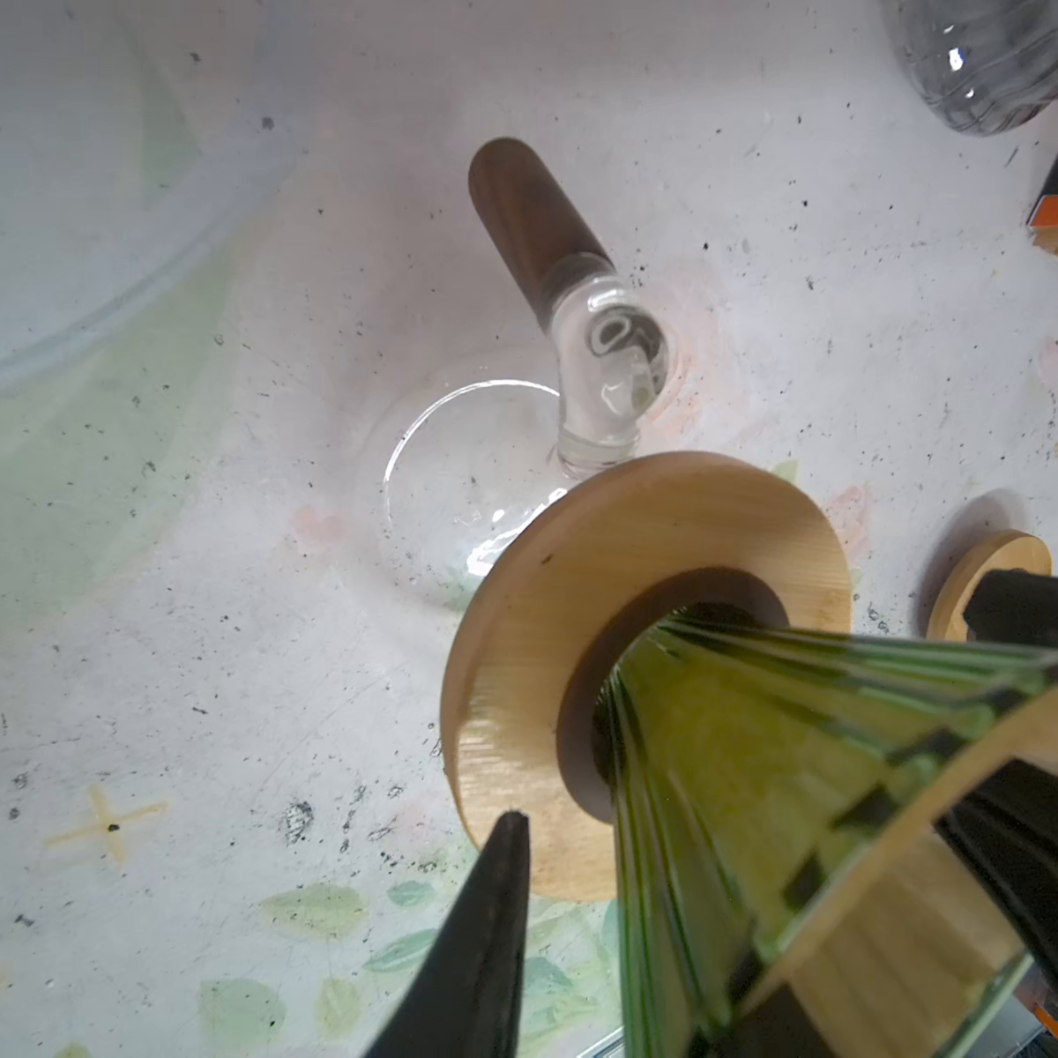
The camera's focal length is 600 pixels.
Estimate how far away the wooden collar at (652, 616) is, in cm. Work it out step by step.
Actual size ≈ 8.9 cm
Endpoints: (465, 828), (776, 477)
Size in pixels = √((776 − 465)² + (828 − 477)²) = 469 px
Depth = focal length × actual size ÷ size in pixels = 600 × 8.9 ÷ 469 = 11.4 cm
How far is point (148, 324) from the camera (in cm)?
16.8
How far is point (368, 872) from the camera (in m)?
0.256
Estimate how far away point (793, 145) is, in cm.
23.9
